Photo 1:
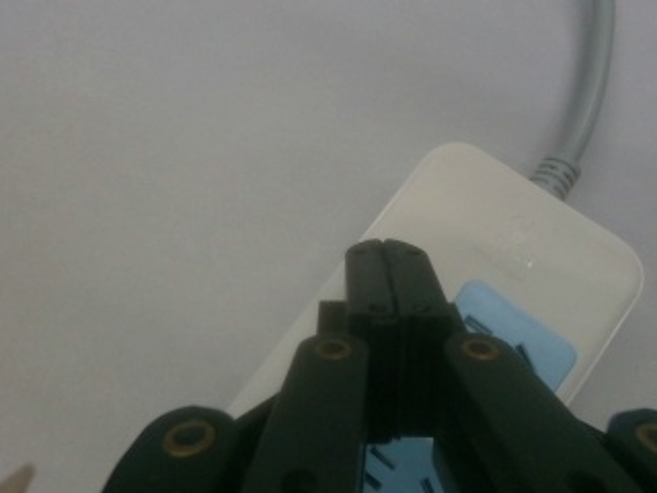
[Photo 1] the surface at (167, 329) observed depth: 16 cm
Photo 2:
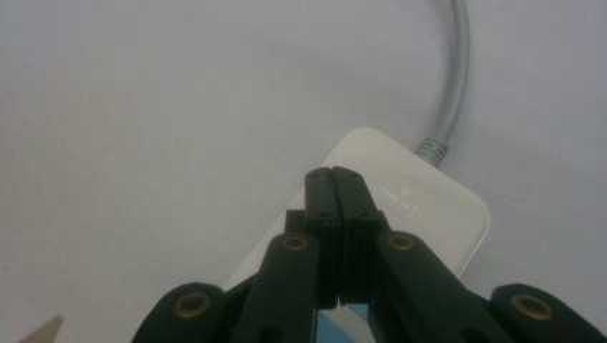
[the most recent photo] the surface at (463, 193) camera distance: 13 cm
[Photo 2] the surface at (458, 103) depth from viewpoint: 16 cm
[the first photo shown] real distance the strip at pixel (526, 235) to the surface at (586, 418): 6 cm
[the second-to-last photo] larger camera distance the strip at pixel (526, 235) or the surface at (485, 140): The surface at (485, 140)
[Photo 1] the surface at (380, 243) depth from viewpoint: 11 cm
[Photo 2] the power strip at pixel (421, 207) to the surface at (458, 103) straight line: 6 cm
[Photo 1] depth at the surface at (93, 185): 18 cm
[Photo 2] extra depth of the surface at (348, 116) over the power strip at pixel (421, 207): 4 cm
